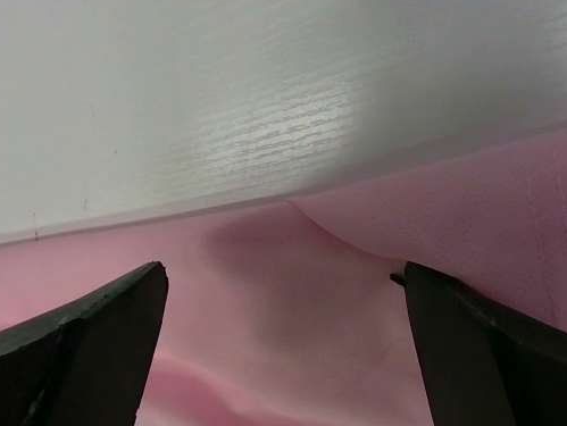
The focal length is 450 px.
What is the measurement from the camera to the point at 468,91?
12.5 centimetres

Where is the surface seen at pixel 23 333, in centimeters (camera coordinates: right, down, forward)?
(-5.1, 2.3, 8.9)

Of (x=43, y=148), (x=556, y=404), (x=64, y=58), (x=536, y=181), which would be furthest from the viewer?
(x=43, y=148)

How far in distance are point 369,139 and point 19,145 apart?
0.168 meters

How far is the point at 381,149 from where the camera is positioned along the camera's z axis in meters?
0.141

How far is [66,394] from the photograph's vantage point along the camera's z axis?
0.286ft

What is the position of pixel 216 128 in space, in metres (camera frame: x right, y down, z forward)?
(-0.024, -0.031, 0.165)

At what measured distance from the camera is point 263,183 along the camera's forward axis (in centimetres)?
16.3

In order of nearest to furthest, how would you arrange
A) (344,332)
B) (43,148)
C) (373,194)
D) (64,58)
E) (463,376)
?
(463,376) → (373,194) → (344,332) → (64,58) → (43,148)

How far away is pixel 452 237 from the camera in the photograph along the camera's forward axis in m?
0.132

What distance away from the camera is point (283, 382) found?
181mm

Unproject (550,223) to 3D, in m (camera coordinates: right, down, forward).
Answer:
(0.074, 0.003, 0.121)

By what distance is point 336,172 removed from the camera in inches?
5.88

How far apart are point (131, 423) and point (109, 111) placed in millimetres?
119

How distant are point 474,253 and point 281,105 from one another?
77 mm

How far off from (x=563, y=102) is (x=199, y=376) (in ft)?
0.578

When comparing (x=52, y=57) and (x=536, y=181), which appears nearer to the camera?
(x=536, y=181)

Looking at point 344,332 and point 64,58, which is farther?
point 64,58

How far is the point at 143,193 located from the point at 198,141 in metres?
0.038

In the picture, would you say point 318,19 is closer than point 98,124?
Yes

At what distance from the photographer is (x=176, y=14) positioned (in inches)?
6.15

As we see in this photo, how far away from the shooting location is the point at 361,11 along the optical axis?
0.427ft

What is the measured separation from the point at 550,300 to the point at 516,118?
0.052 metres
